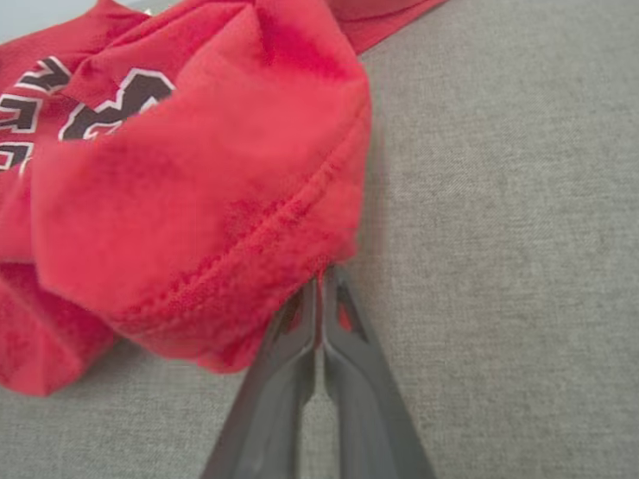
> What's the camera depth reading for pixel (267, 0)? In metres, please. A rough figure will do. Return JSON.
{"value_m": 0.17}
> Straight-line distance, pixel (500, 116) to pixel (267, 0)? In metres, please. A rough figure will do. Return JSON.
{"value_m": 0.10}
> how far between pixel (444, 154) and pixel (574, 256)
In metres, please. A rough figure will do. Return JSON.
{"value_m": 0.06}
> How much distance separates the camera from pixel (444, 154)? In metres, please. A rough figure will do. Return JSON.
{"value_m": 0.17}
